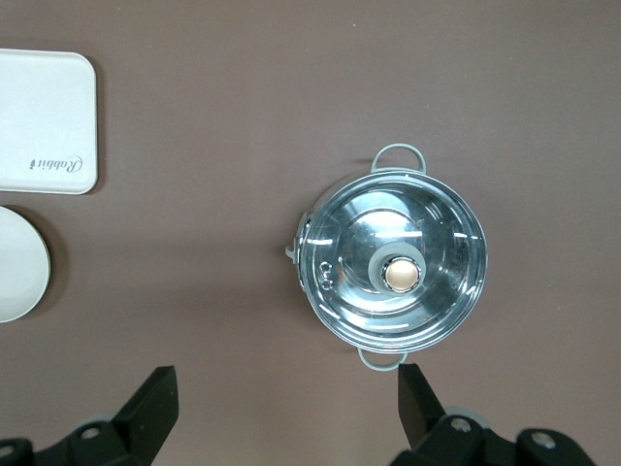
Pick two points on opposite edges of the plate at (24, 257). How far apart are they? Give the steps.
Real span ≈ 15.6 cm
Edges: (25, 220), (25, 314)
Apparent span = 314 - 220 = 94 px
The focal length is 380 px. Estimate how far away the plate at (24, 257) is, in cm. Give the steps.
Distance from the camera = focal length * real span / apparent span = 380 * 15.6 / 94 = 63.1 cm
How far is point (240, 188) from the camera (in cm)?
61.1
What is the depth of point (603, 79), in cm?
57.7
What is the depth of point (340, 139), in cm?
59.8
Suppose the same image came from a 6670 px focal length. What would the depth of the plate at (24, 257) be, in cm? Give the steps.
Distance from the camera = focal length * real span / apparent span = 6670 * 15.6 / 94 = 1106.9 cm
